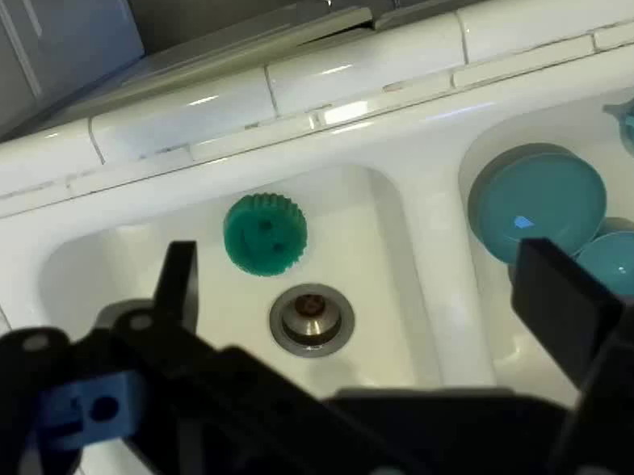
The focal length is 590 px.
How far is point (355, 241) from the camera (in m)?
0.742
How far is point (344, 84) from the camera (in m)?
0.477
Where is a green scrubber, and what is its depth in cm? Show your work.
Location: (264, 237)
Endpoints: (223, 235), (307, 235)
Size in the image = 307 − 223 = 84 px
Actual size ≈ 10.0 cm
Distance from the camera = focal length × actual size / size in the image = 590 × 10.0 / 84 = 70.2 cm
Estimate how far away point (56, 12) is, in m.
0.838
